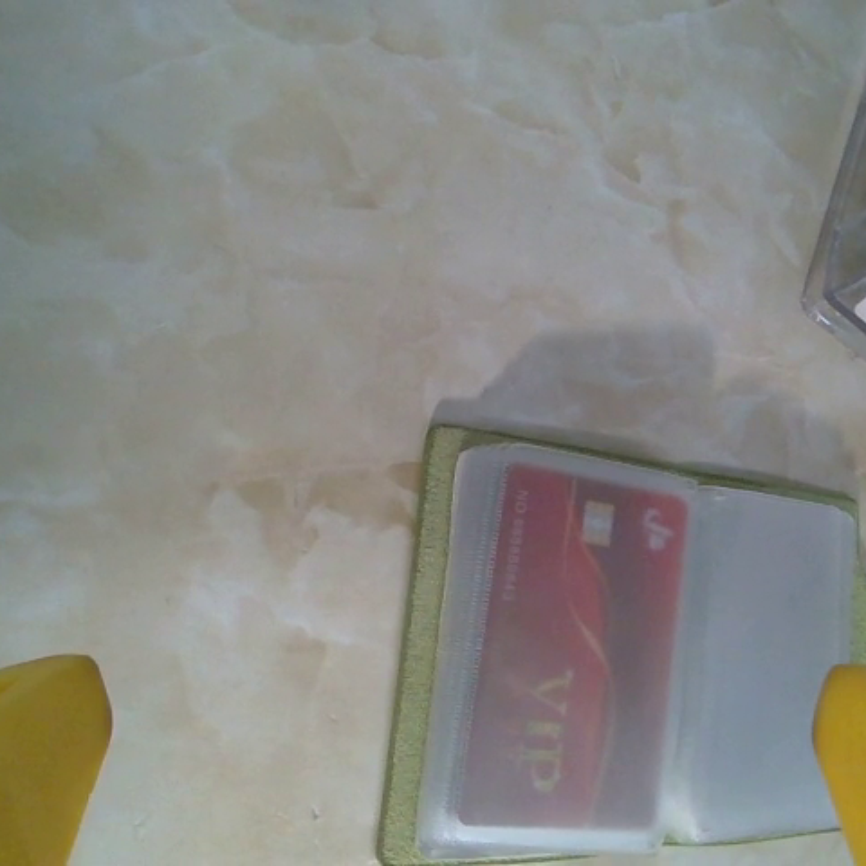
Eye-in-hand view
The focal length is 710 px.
Reading the photo left to right like a line of English text, do you come to the red credit card near (569, 708) before or after the photo's centre?
after

Suppose the card holder near (749, 599) gets bumped rightward in the photo. Does that move it toward the centre?
no

